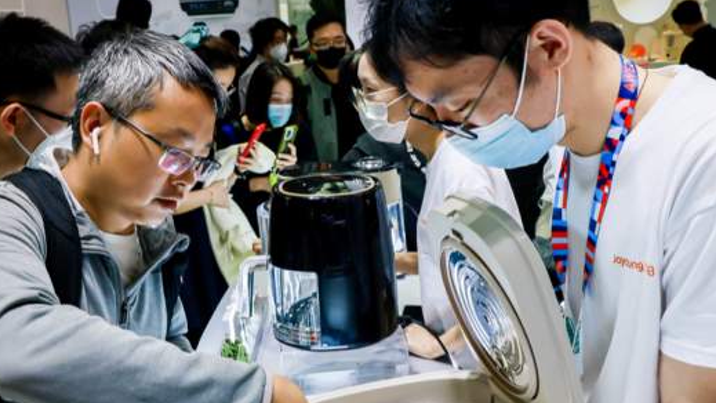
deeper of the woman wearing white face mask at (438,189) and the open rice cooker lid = the woman wearing white face mask
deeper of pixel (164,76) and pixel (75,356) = pixel (164,76)
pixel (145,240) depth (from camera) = 1124 millimeters
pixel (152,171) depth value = 980 millimeters
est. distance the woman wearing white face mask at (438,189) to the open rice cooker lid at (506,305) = 746 millimeters
